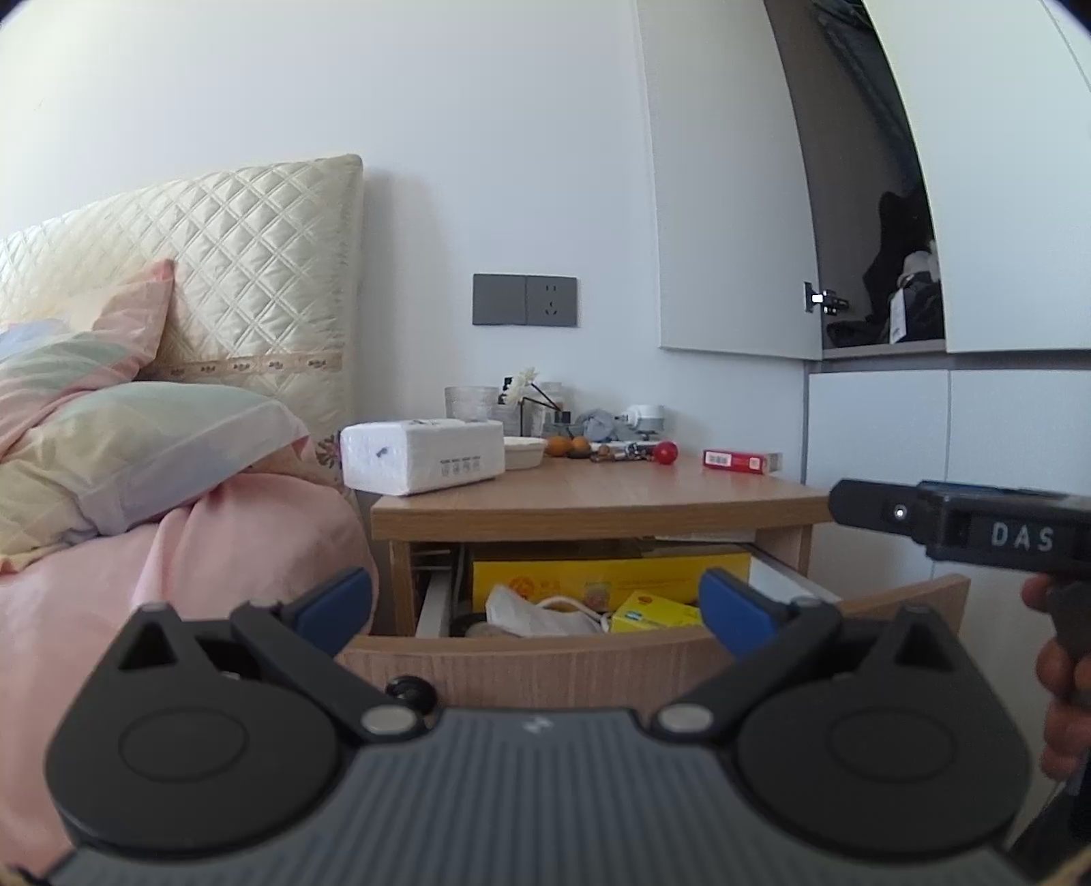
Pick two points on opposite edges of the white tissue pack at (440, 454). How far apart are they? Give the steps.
Physical size: about 15.5 cm
Opposite edges: (341, 461), (504, 451)
Size in pixels = sqrt((504 - 341)^2 + (461 - 451)^2) = 163 px
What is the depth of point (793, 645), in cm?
7.5
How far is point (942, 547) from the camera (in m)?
0.122
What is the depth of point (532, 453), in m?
0.577
